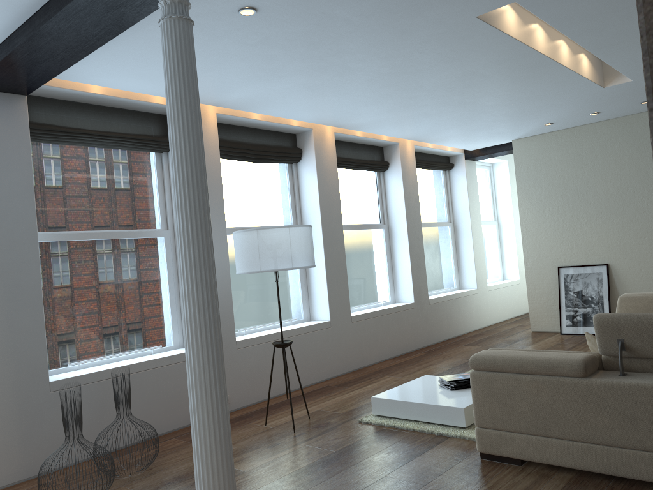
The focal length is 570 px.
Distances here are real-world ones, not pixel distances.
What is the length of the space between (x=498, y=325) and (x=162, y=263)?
6.40m

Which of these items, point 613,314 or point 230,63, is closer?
point 613,314

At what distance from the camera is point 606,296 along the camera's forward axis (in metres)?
7.92

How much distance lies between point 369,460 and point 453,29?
313 cm

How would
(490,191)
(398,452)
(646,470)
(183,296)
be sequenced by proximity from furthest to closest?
1. (490,191)
2. (398,452)
3. (646,470)
4. (183,296)

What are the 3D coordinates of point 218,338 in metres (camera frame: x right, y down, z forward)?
(-0.50, 0.43, 2.62)

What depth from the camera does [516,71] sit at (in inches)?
208

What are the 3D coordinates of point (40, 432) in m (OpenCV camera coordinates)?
(-2.15, 1.41, 4.26)

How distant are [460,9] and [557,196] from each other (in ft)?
17.5

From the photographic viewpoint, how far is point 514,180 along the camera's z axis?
11.2 m

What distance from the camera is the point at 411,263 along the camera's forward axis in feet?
26.9

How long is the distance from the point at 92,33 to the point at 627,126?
23.1 ft

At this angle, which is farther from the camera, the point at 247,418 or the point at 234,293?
the point at 234,293

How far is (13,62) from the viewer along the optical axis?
3.71 m

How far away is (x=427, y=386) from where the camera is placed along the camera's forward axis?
5134 millimetres

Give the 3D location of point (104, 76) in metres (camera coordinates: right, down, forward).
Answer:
(-1.74, -1.31, 4.42)

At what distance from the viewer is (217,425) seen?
2572 mm

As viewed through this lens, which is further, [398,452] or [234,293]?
[234,293]

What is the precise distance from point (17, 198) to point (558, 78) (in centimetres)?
500

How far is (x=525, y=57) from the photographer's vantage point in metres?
4.89

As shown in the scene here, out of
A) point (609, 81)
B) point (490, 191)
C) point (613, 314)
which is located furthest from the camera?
point (490, 191)

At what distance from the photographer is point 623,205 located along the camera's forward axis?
7812mm

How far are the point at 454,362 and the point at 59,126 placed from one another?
509 centimetres
